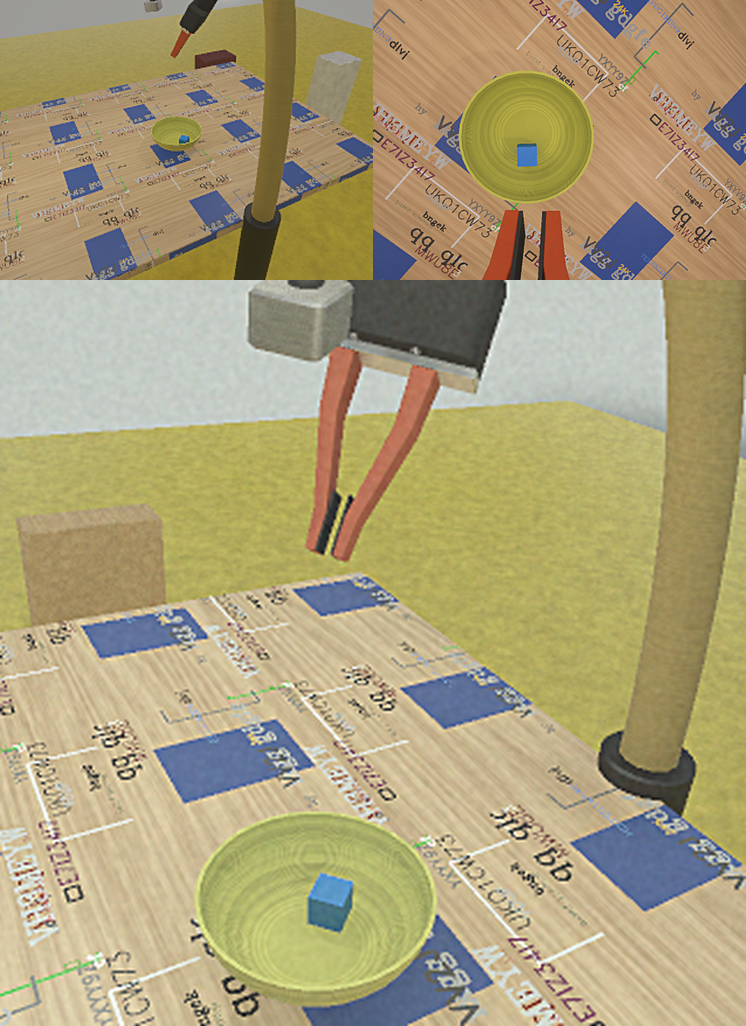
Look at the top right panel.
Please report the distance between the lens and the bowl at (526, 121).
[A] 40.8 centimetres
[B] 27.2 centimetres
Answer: A
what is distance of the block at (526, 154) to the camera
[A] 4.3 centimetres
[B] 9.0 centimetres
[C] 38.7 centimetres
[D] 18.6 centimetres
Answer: C
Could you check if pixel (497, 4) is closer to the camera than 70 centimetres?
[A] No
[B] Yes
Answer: B
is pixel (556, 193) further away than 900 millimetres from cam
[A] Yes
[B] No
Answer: B
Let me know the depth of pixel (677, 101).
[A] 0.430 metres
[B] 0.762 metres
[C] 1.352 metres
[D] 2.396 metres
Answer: A
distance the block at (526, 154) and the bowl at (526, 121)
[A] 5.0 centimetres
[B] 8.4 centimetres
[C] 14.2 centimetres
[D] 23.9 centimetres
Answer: A
